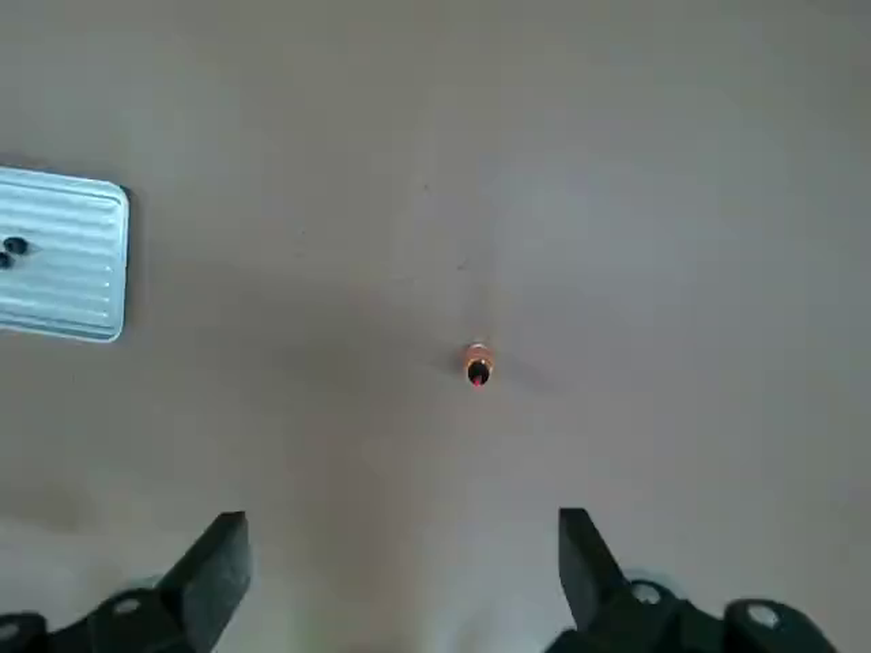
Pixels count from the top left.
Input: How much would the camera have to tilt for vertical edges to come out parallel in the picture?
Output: approximately 81°
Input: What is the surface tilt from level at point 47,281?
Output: approximately 0°
